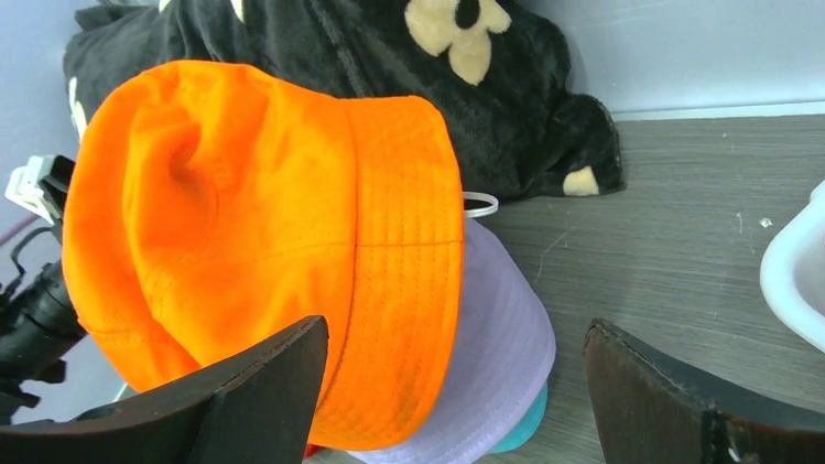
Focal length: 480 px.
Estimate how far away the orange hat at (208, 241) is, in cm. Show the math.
Physical size ~ 18.2 cm
Edge pixels: (66, 215), (461, 288)
Size in the image = sqrt((461 - 66)**2 + (288 - 215)**2) = 402 px
Depth = focal length * physical size / size in the image = 480 * 18.2 / 402 = 21.7 cm
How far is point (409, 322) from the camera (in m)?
0.216
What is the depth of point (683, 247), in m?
0.372
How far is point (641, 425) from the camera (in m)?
0.102
